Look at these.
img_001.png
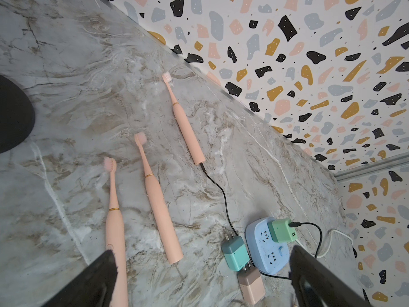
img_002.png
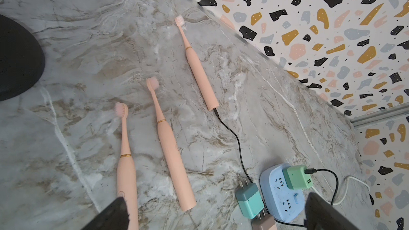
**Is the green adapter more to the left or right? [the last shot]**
Right

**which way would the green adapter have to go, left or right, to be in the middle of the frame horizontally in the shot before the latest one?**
Left

